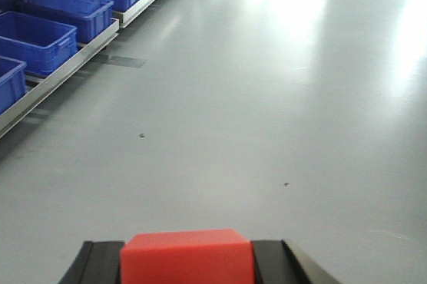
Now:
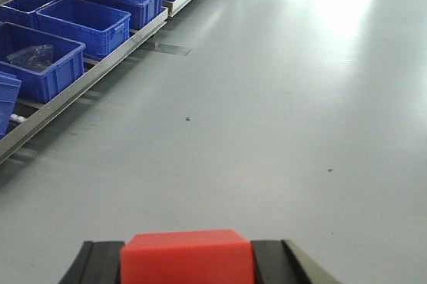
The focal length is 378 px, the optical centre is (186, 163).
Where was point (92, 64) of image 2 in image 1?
[36, 82]
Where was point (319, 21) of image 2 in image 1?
[274, 28]
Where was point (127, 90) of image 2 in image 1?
[78, 107]
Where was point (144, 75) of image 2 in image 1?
[97, 90]
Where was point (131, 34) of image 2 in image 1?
[79, 48]
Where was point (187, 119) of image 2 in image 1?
[143, 135]
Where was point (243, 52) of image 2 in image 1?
[199, 62]
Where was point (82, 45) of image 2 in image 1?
[22, 64]
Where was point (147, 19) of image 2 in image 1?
[96, 32]
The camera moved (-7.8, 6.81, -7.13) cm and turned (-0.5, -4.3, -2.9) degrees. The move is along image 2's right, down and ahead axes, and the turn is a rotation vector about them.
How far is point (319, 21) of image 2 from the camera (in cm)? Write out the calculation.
In image 1: (274, 28)
Lens distortion: small
With the camera's turn undone = (274, 28) rotated by (0.5, 4.3, 2.9) degrees = (312, 27)
Disparity in x = 312 - 319 = -7 px, too small to triangulate
Depth ≈ 291.5 cm
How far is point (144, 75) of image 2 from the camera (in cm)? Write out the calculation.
In image 1: (97, 90)
Lens distortion: small
With the camera's turn undone = (97, 90) rotated by (0.5, 4.3, 2.9) degrees = (130, 84)
Disparity in x = 130 - 144 = -14 px
Pixels from centre = 130 - 186 = -56 px
Depth = (focal length · move right - pixels from centre · move ahead) / disparity = (378 · (-7.8) - (-56) · (-7.13)) / (-14) = (-2948.4 - 399.28) / (-14) = -3347.68 / (-14) = 239.1 cm
